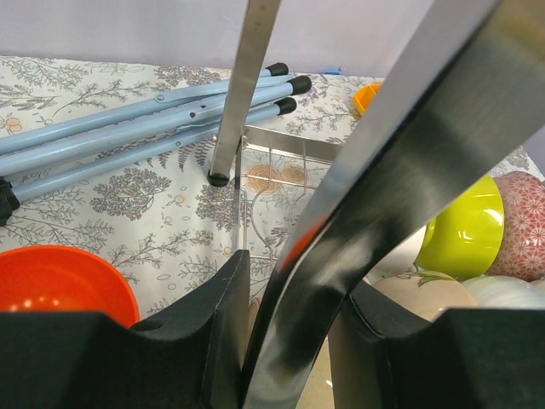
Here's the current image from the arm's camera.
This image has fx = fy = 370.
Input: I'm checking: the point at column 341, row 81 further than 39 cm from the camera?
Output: Yes.
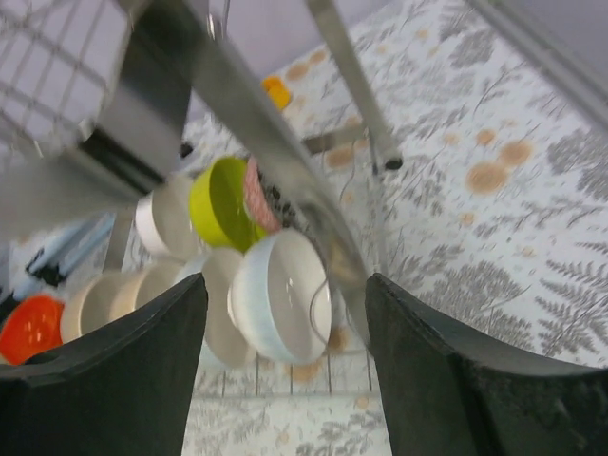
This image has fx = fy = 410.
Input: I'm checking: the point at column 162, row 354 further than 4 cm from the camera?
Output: Yes.
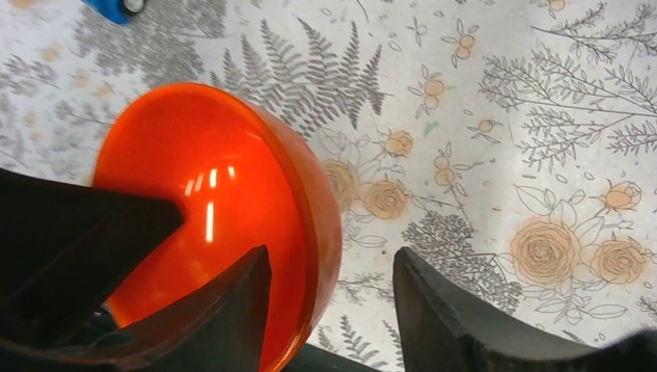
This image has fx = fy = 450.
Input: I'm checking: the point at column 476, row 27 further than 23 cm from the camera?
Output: Yes.
